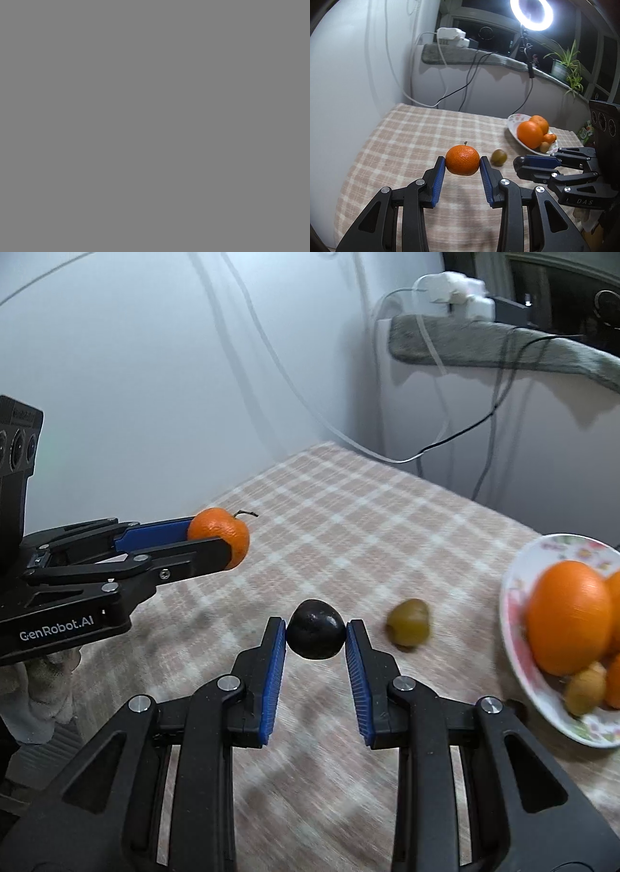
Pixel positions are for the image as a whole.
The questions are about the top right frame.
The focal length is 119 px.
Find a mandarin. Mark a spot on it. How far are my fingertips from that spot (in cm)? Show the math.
Where the fingertips would meet: pixel (462, 159), depth ~ 13.1 cm
Mandarin: pixel (462, 160), depth ~ 11.1 cm
Forward = object depth - fingertip depth = 11.1 - 13.1 = -2.0 cm
Right of the fingertips ~ 0.0 cm
Down from the fingertips ~ -0.4 cm
Total distance = sqrt(forward**2 + right**2 + down**2) = sqrt((-2.0)**2 + 0.0**2 + (-0.4)**2) = 2.0 cm
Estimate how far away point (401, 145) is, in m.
0.230
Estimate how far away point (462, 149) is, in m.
0.119
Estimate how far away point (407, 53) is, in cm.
34.1
